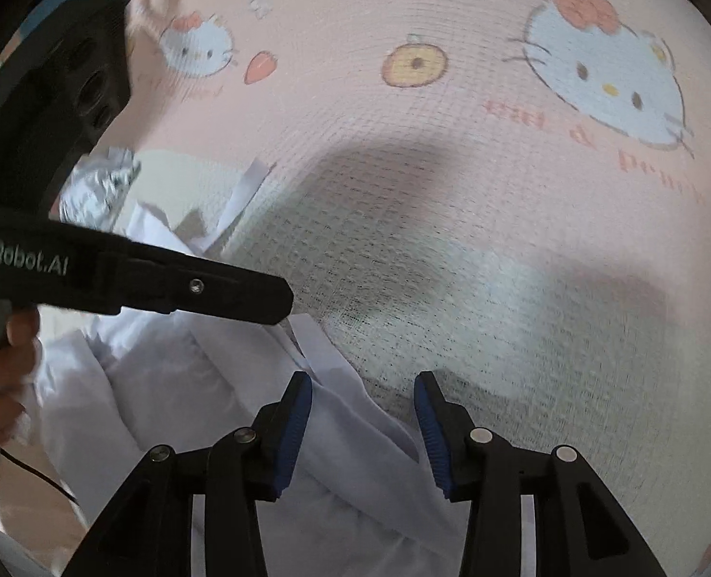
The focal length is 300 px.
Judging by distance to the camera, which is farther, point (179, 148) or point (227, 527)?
point (179, 148)

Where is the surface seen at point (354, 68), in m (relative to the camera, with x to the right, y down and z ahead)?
(-0.003, -0.213, 0.227)

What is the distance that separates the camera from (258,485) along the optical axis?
0.202 feet

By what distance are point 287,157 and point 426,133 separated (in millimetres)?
93

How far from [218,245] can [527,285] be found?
0.167 meters

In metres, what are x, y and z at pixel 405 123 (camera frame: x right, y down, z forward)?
(0.033, -0.110, 0.172)

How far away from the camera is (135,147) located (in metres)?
0.335

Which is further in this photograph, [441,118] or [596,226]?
[441,118]

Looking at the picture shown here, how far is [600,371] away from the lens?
83 mm

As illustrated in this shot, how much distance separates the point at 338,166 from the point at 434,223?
0.071 m

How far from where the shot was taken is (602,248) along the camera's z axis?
10.4 centimetres

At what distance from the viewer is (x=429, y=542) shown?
0.081 metres

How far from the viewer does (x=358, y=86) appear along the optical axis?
21.0 centimetres

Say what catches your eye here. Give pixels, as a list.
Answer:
- crumpled grey-and-white cloth (102, 185)

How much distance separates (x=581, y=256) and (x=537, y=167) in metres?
0.060

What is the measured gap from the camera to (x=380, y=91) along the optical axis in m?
0.199

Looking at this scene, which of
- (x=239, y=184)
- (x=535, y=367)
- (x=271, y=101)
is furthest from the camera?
(x=271, y=101)

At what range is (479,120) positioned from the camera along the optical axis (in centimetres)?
16.0
